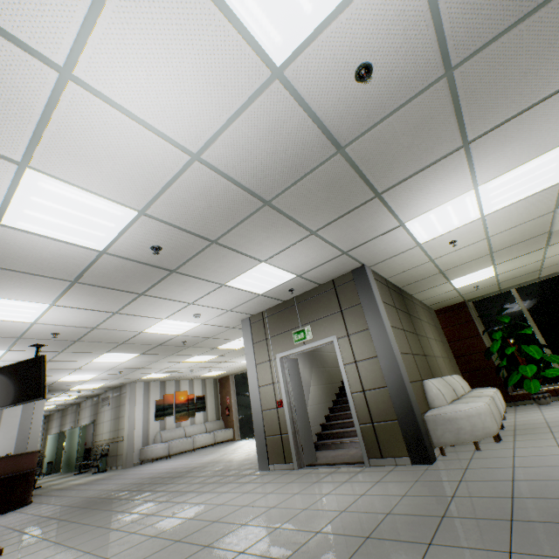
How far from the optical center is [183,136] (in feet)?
7.79

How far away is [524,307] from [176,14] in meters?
10.9

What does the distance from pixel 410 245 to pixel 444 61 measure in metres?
3.18

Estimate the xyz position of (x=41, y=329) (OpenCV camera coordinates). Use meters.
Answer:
(-4.71, 0.99, 5.54)

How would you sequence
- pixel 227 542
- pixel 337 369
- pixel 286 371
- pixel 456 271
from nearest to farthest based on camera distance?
pixel 227 542 → pixel 286 371 → pixel 456 271 → pixel 337 369

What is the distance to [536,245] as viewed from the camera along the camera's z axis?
6.05 metres

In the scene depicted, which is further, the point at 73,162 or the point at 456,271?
the point at 456,271

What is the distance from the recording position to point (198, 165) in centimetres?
266

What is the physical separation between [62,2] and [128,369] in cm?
1063

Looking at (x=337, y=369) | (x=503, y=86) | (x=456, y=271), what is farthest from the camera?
(x=337, y=369)

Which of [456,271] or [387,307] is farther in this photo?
[456,271]

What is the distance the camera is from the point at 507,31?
208cm

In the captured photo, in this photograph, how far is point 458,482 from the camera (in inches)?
124

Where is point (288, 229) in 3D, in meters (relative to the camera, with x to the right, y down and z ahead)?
(0.13, -0.70, 3.88)

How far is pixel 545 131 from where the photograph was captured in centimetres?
304

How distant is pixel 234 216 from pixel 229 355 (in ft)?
28.3

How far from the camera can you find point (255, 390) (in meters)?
6.36

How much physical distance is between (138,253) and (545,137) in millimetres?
5083

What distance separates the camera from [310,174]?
3029 mm

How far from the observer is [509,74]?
2373 millimetres

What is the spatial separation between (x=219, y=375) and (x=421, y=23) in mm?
15673

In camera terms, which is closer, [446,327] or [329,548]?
[329,548]

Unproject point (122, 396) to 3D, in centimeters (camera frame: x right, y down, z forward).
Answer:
(-716, 533, 1277)
